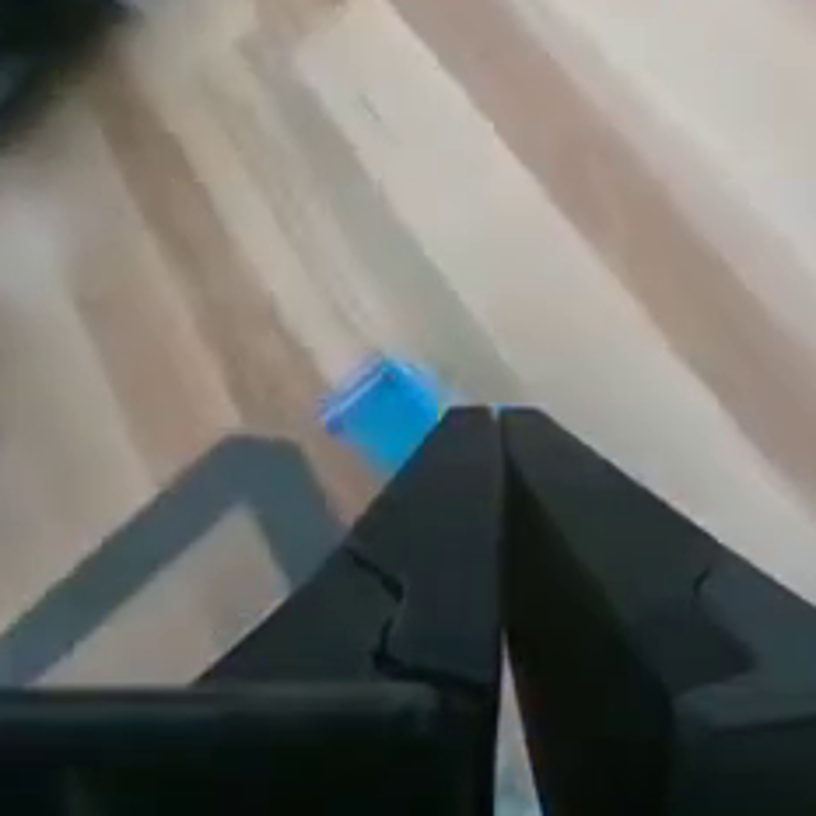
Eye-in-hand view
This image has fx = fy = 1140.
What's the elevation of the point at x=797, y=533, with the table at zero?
0.0 centimetres
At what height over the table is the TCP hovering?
21.3 centimetres
